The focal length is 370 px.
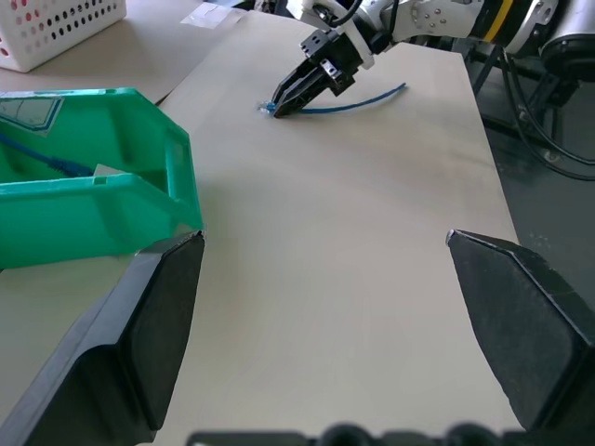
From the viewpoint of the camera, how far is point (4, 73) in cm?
40.6

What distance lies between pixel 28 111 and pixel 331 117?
28.9 centimetres

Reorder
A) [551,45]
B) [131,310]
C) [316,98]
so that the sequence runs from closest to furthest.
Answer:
[131,310]
[551,45]
[316,98]

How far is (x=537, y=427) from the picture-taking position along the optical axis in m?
0.066

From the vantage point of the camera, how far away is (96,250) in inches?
10.05

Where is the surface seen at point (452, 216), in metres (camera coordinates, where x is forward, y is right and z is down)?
(0.340, 0.145, -0.008)

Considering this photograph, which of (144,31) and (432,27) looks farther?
(144,31)

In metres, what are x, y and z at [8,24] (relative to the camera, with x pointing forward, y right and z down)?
(0.373, -0.298, -0.207)

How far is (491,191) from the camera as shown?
36.9 centimetres

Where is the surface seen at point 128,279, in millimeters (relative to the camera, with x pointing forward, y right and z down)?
(71, -33, 11)

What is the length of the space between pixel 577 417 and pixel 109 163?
0.321 metres

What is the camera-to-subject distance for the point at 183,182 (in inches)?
10.57

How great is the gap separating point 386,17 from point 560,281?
36.6 centimetres

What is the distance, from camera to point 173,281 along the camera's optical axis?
0.080 metres

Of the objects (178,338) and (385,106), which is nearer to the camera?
(178,338)

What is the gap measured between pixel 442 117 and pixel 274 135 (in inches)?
8.62

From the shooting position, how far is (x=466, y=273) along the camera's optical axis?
0.096 m

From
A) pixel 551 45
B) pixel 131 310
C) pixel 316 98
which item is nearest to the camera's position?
pixel 131 310

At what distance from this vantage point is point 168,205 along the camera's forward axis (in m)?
0.244

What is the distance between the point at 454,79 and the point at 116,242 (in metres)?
0.511

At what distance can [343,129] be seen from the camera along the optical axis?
1.347 feet

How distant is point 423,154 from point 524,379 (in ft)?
1.172

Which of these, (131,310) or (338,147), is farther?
(338,147)
